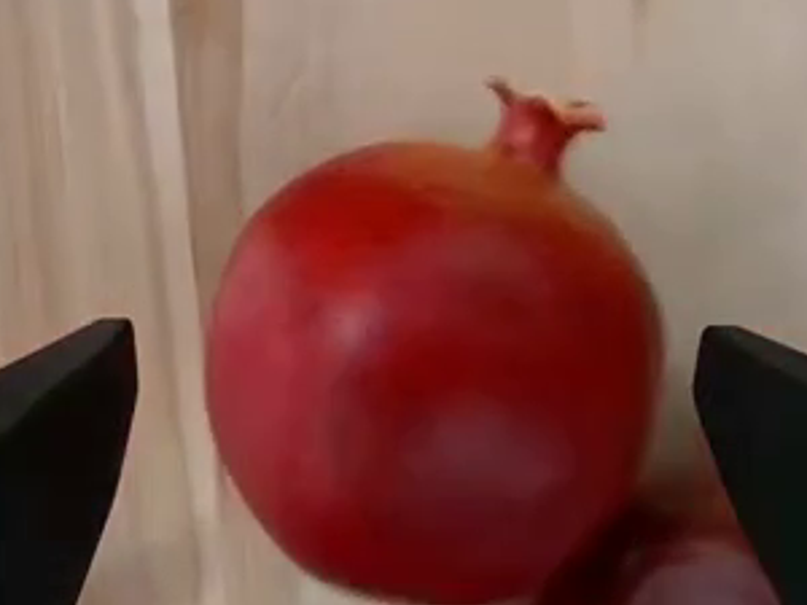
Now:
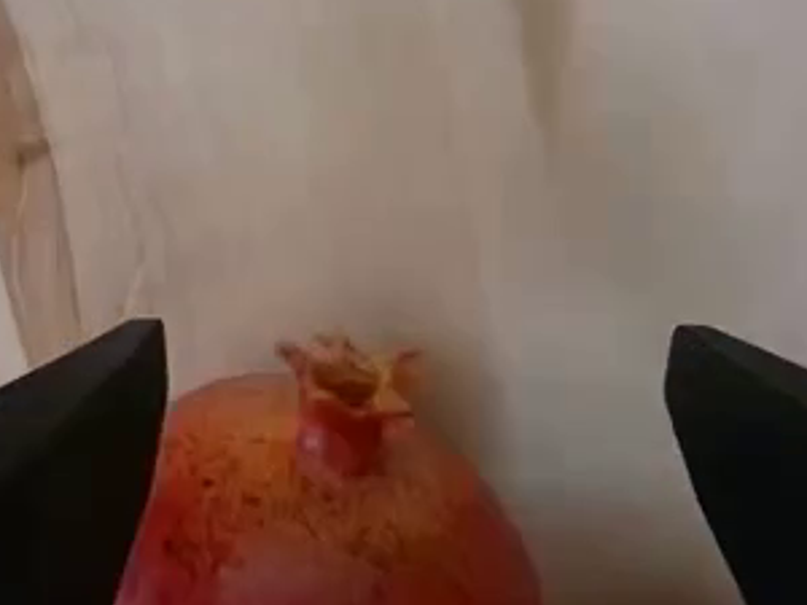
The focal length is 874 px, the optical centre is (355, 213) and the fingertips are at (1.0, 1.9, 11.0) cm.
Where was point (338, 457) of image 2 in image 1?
[538, 151]
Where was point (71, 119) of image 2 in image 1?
out of view
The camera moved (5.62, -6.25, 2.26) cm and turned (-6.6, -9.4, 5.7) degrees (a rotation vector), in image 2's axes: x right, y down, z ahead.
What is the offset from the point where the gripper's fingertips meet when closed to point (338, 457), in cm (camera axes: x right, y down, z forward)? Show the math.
In image 1: (538, 151)
Lens distortion: small
With the camera's turn undone = (538, 151) rotated by (6.6, 9.4, -5.7) degrees = (686, 16)
Disparity in y = 16 - 457 = -441 px
Pixels from centre = 16 - 213 = -197 px
Depth = (focal length * move down - pixels from centre * move ahead) / disparity = (874 * (-6.25) - (-197) * 2.26) / (-441) = (-5462.5 - (-445.22)) / (-441) = -5017.28 / (-441) = 11.4 cm
Right of the camera = (x - centre x) * depth / focal length = (338 - 355) * 11.4 / 874 = -0.2 cm
Down from the camera = (y - centre y) * depth / focal length = (457 - 213) * 11.4 / 874 = 3.2 cm
Offset = (right, down, depth) - fingertips = (-0.2, 3.2, 11.4) - (1.0, 1.9, 11.0) = (-1.2, 1.3, 0.4) cm
Between the fingers? maybe
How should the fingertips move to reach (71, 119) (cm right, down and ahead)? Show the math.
In image 1: out of view, so can't triangulate
Depth by eye: about 16.2 cm
Right of the camera = (x - centre x) * depth / focal length = (71 - 355) * 16.2 / 874 = -5.3 cm
Down from the camera = (y - centre y) * depth / focal length = (119 - 213) * 16.2 / 874 = -1.7 cm
Offset = (right, down, depth) - fingertips = (-5.3, -1.7, 16.2) - (1.0, 1.9, 11.0) = (-6.3, -3.6, 5.2) cm
Between the fingers? no
